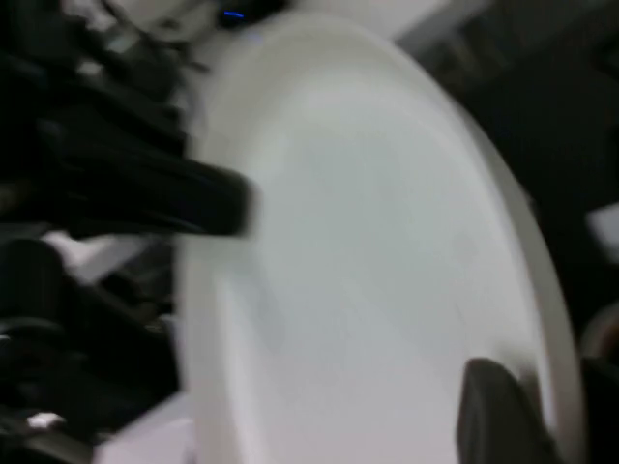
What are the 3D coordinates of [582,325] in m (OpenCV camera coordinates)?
(0.205, 0.060, 0.442)

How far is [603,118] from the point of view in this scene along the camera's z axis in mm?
538

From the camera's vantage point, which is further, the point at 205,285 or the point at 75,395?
the point at 75,395

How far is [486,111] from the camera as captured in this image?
60.0 cm

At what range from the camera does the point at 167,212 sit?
0.22m

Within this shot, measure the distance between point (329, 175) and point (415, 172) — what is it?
0.04 meters

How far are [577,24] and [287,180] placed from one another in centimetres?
54.3

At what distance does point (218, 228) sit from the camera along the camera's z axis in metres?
0.22

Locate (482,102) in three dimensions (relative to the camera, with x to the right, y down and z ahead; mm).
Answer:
(180, -146, 609)

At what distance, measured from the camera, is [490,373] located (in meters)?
0.11

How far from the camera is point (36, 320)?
396 millimetres

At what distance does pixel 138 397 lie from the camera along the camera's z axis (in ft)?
1.68

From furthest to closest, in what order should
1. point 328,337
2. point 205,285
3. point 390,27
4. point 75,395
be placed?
point 390,27 → point 75,395 → point 205,285 → point 328,337

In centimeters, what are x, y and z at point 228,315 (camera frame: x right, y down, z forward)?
(-3.4, 3.0, 24.9)

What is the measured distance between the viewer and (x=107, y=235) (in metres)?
0.23

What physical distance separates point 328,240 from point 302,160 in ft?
0.09

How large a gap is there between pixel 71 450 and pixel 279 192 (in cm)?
40.1

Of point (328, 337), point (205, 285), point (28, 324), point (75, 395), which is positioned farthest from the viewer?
point (75, 395)

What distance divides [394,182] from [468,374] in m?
0.06

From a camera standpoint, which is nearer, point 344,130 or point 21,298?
point 344,130

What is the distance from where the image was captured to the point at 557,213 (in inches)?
19.78

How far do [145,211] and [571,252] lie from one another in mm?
376

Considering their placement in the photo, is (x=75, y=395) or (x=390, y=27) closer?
(x=75, y=395)
